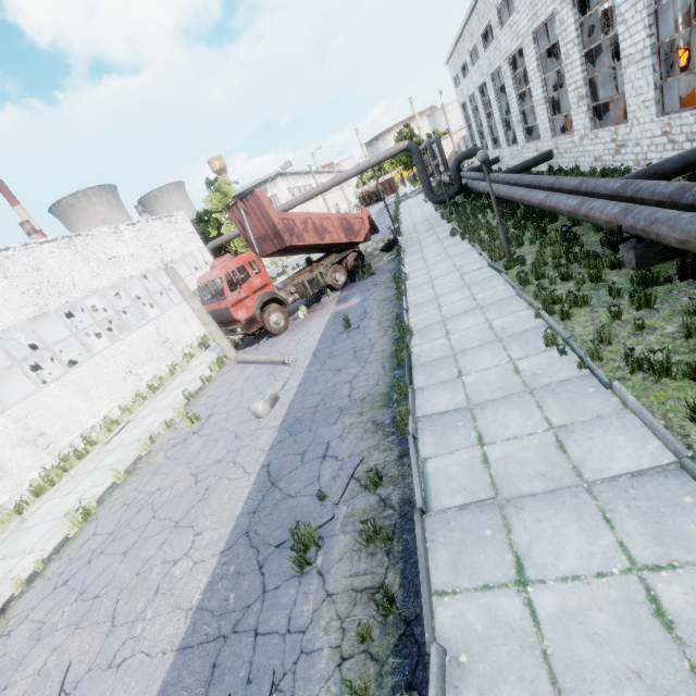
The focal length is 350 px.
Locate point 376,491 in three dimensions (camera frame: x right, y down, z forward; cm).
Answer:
(45, 223, 543)

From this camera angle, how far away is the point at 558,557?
361 cm

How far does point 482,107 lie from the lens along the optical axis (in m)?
30.3

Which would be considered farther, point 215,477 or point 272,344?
point 272,344

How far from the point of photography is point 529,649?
10.2 ft

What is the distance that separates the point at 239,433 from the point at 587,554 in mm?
7704

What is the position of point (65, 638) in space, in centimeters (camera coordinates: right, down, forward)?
(-453, 467, 559)

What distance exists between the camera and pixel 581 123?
16234 mm

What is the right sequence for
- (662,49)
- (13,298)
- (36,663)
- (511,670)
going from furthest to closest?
(13,298)
(662,49)
(36,663)
(511,670)

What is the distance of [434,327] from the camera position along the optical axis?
9523 mm

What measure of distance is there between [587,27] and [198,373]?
22.4 meters

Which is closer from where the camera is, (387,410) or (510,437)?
(510,437)

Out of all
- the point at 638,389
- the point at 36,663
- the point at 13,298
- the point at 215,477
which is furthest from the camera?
the point at 13,298

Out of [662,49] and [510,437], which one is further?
[662,49]

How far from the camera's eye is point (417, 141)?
54500 mm

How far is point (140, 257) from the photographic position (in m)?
20.2

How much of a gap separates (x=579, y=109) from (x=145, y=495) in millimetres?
22608

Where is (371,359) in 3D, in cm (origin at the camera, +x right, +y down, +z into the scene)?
(64, 31, 954)

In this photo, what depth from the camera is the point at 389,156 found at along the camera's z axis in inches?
898

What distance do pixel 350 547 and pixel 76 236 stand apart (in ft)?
64.4

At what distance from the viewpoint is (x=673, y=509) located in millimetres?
3533

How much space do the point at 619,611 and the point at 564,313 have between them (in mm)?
5452

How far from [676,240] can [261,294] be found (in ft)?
42.5
